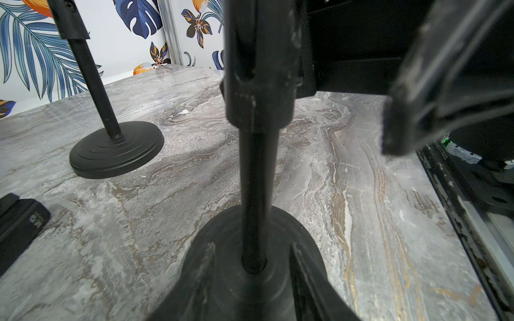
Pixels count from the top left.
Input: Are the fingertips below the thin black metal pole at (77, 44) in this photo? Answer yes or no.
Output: Yes
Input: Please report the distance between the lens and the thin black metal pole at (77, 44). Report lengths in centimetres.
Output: Approx. 19.5 cm
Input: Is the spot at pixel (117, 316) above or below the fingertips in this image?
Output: Below
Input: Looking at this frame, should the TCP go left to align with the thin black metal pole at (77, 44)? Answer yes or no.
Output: Yes
